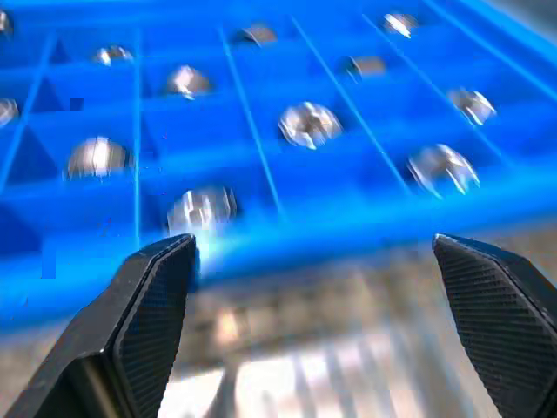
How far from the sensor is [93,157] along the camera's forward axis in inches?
5.96

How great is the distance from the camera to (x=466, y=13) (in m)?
0.207

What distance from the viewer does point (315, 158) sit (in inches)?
5.96

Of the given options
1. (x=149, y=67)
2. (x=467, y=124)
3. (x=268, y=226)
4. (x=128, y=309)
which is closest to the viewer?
(x=128, y=309)

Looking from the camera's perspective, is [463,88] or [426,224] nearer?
[426,224]

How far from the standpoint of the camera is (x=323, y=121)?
0.555 feet

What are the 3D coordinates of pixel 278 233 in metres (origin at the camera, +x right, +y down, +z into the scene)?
(0.001, 0.007, 0.103)

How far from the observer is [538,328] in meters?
0.063

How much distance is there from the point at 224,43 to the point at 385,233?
15.7 centimetres

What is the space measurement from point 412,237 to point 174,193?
0.315 feet

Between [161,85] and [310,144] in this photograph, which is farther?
[161,85]

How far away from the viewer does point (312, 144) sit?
0.533 feet

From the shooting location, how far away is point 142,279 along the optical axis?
0.070m

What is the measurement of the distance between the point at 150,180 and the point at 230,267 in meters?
0.060

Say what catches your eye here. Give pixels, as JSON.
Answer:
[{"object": "steel floor", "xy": [304, 348]}]

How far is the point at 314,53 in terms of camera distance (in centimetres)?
19.6

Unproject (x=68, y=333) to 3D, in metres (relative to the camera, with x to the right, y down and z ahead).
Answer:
(-0.037, 0.022, 0.061)

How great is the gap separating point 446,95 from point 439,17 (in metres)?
0.076
